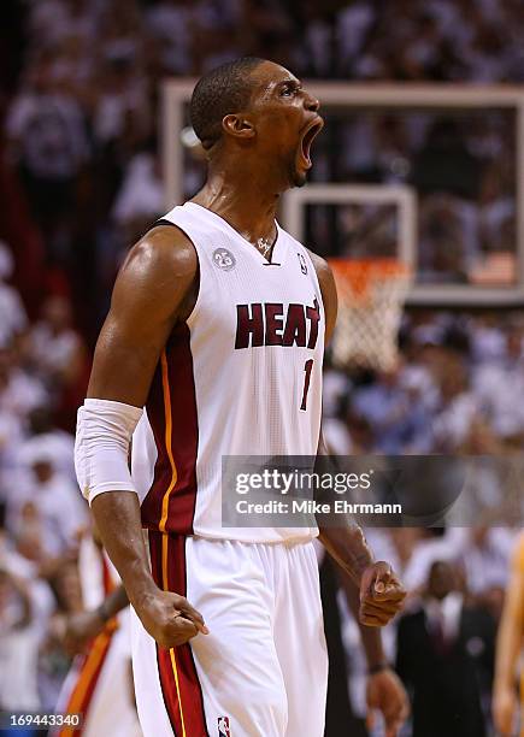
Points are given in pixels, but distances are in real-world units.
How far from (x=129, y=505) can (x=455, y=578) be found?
380 inches

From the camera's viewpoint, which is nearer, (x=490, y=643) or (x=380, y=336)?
(x=490, y=643)

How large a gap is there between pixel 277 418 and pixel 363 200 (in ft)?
39.1

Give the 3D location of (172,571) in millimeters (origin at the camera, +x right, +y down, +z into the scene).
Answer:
(-207, 472, 6973)

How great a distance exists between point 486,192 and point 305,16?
8058mm

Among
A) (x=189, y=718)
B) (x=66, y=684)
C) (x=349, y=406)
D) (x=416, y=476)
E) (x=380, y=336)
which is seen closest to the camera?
(x=189, y=718)

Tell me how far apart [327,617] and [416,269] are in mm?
8049

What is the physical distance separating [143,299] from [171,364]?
26 cm

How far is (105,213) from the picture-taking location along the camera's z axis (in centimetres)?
2858

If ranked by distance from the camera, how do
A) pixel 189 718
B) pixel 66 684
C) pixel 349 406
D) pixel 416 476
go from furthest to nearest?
1. pixel 349 406
2. pixel 66 684
3. pixel 416 476
4. pixel 189 718

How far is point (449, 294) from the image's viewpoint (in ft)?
61.8

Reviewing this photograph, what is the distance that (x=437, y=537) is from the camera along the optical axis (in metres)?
19.1

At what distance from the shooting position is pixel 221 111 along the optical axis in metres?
7.40

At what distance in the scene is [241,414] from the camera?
23.2 ft

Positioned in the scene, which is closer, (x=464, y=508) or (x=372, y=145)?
(x=464, y=508)

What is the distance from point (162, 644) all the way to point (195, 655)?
0.31 metres

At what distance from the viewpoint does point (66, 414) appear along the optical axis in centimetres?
2537

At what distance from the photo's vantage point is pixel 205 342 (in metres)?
7.05

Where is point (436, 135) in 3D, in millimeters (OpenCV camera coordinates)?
(1145, -1528, 19656)

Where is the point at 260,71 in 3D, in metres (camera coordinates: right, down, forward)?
(0.00, -0.73, 7.35)

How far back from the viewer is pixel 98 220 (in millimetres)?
28594

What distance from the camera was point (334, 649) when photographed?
11609 mm

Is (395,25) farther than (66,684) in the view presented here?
Yes
